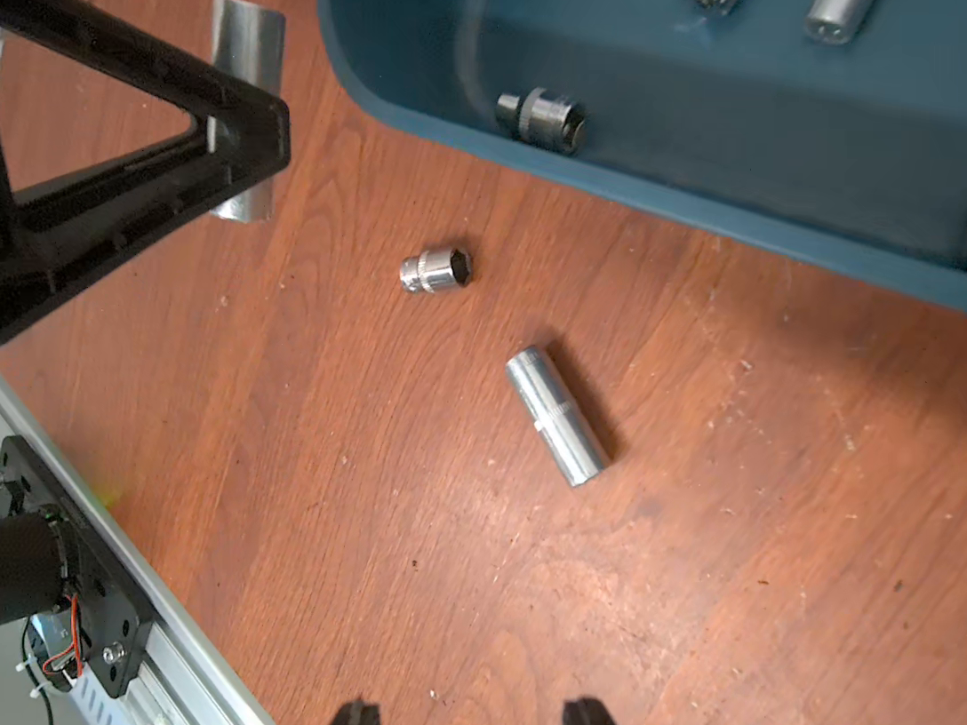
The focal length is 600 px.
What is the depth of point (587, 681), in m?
0.218
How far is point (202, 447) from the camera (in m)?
0.332
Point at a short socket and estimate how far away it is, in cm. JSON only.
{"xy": [435, 272], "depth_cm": 22.5}
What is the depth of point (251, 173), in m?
0.149
